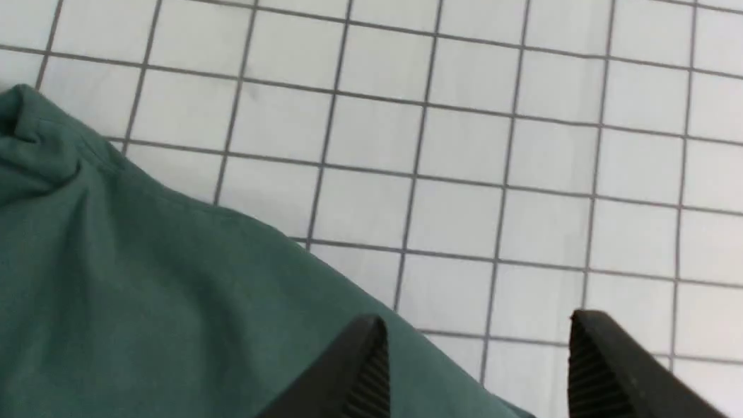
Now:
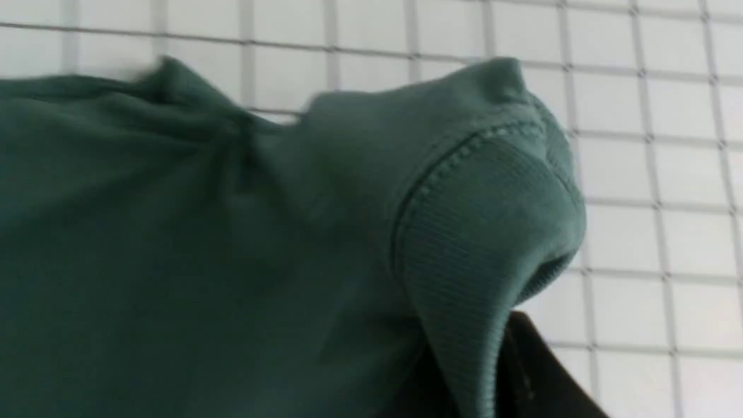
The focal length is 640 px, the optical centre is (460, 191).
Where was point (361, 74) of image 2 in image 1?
[465, 137]
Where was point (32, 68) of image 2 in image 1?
[115, 109]
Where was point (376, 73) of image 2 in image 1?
[481, 137]
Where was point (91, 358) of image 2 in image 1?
out of view
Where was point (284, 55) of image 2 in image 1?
[384, 111]
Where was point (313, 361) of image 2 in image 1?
out of view
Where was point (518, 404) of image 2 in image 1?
on the gripper
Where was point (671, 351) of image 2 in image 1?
out of view
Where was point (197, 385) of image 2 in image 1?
out of view
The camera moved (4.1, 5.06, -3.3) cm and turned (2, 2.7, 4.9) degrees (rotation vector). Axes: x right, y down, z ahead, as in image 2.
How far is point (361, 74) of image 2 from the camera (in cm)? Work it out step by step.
Same point in image 1: (465, 137)
Lens distortion: small
Without the rotation = (465, 137) rotated by (-2, -2.7, -4.9) degrees = (431, 160)
Shift in y = 160 − 74 = 86 px
Pixels from centre = 160 − 191 = -31 px
Depth = (focal length × move down − pixels from centre × move ahead) / shift = (640 × 5.06 − (-31) × (-3.3)) / 86 = (3238.4 − 102.3) / 86 = 3136.1 / 86 = 36.5 cm
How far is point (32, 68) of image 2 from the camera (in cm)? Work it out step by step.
Same point in image 1: (115, 109)
Lens distortion: small
Without the rotation = (115, 109) rotated by (-2, -2.7, -4.9) degrees = (71, 161)
Shift in y = 161 − 68 = 93 px
Pixels from centre = 161 − 191 = -30 px
Depth = (focal length × move down − pixels from centre × move ahead) / shift = (640 × 5.06 − (-30) × (-3.3)) / 93 = (3238.4 − 99) / 93 = 3139.4 / 93 = 33.8 cm
